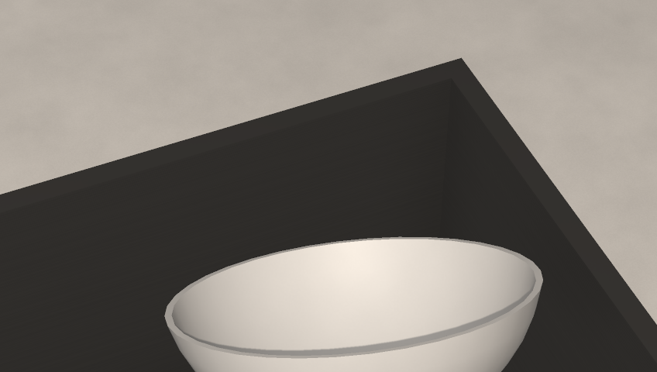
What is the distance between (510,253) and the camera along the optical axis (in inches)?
39.57

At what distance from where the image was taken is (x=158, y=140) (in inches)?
50.81

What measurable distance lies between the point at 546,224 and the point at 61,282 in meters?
0.223

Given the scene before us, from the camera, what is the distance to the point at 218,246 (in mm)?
1089

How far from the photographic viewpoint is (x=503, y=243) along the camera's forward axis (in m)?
1.078

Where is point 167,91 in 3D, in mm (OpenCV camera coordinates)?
(-92, -54, 1319)

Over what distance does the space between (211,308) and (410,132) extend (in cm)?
14.3

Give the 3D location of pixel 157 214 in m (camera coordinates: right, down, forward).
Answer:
(-0.078, 0.013, 1.056)

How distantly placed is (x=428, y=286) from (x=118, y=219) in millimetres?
143

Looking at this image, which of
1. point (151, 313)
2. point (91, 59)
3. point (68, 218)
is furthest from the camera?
point (91, 59)

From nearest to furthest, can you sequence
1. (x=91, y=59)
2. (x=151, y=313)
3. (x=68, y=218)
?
1. (x=68, y=218)
2. (x=151, y=313)
3. (x=91, y=59)

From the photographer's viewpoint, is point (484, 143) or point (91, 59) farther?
point (91, 59)

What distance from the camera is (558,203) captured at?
1.023 m

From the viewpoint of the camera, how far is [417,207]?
1.132 metres

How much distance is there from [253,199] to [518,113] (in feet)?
0.913

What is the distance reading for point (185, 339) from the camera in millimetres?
937

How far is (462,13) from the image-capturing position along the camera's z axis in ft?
4.500

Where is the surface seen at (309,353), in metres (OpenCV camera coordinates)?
(-0.008, 0.074, 1.030)

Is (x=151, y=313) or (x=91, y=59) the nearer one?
(x=151, y=313)

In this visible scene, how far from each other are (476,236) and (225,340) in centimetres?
15.7

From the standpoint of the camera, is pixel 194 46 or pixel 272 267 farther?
pixel 194 46

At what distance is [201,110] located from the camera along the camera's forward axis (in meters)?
1.308

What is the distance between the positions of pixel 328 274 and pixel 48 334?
0.451 ft
